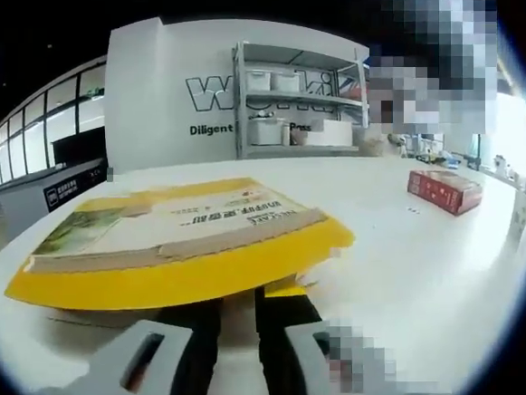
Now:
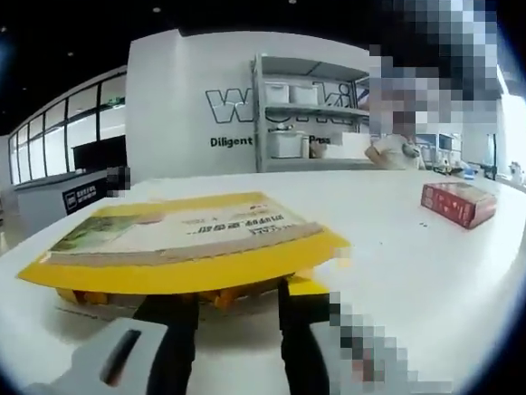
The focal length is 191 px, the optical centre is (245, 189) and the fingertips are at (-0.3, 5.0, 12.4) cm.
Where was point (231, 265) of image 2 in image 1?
[242, 261]
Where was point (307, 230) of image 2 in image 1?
[309, 217]
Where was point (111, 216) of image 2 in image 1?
[95, 209]
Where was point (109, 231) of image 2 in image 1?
[94, 227]
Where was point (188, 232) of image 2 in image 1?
[181, 223]
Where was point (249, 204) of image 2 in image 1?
[241, 190]
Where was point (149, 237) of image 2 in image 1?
[139, 232]
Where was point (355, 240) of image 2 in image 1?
[353, 227]
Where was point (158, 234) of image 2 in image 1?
[149, 227]
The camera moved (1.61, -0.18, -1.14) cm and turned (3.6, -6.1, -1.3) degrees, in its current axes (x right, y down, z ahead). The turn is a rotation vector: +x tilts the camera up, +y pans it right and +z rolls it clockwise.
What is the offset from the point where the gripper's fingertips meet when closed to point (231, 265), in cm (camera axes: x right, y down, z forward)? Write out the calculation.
Match in image 1: (242, 261)
Lens distortion: small
Without the rotation = (242, 261) rotated by (-3.6, 6.1, 1.3) degrees = (261, 276)
Shift in x = 261 - 231 = 30 px
Pixels from centre = 261 - 245 = 16 px
Depth = (focal length * move right - pixels from centre * move ahead) / shift = (191 * 1.61 - 16 * (-1.14)) / 30 = (307.51 - (-18.24)) / 30 = 325.75 / 30 = 10.9 cm
Right of the camera ≈ -0.9 cm
Down from the camera ≈ 4.6 cm
From the fingertips = (right, down, depth) - fingertips = (-0.9, 4.6, 10.9) - (-0.3, 5.0, 12.4) = (-0.6, -0.4, -1.5) cm
Would the fingertips close on that exact spot? yes
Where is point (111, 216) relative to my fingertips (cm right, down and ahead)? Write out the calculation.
Match in image 1: (95, 209)
Lens distortion: too large to triangulate
Estimated depth ≈ 19.2 cm
Right of the camera ≈ -16.6 cm
Down from the camera ≈ 3.3 cm
From the fingertips = (right, down, depth) - fingertips = (-16.6, 3.3, 19.2) - (-0.3, 5.0, 12.4) = (-16.3, -1.7, 6.8) cm
Would the fingertips close on that exact spot? no
